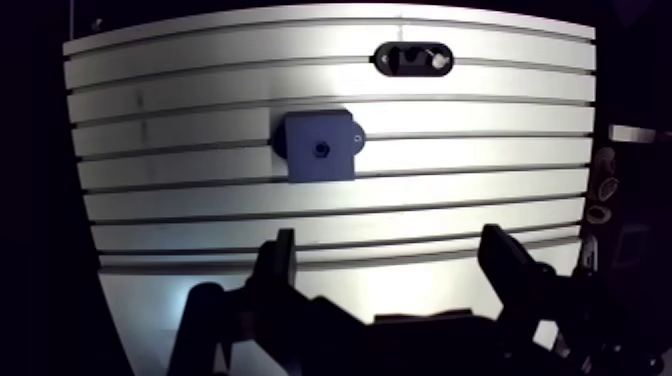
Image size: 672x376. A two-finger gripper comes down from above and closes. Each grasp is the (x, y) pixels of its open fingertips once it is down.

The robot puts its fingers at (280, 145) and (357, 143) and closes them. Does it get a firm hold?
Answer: Yes

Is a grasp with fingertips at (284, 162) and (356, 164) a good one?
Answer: Yes

